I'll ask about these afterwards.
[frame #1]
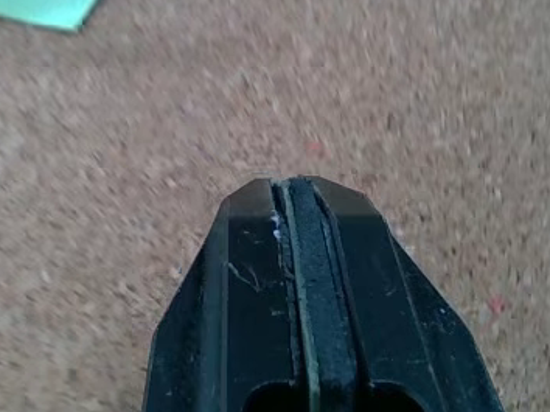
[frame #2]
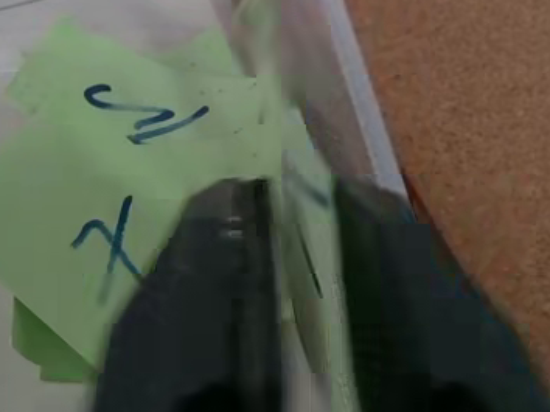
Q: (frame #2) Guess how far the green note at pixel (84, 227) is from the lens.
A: Measured from the camera, the green note at pixel (84, 227) is 5.4 in away.
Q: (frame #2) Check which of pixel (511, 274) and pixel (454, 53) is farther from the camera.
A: Of pixel (511, 274) and pixel (454, 53), the more remote from the camera is pixel (454, 53).
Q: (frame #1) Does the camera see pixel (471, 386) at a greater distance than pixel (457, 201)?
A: nope
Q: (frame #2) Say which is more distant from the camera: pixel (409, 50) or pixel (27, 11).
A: Between pixel (409, 50) and pixel (27, 11), the greater distance from the camera belongs to pixel (409, 50).
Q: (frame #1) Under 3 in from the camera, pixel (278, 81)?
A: nope
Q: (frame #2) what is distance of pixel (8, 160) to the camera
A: The depth of pixel (8, 160) is 5.3 in.
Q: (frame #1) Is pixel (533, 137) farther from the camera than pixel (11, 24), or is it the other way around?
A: Of pixel (533, 137) and pixel (11, 24), the more distant from the viewpoint is pixel (11, 24).
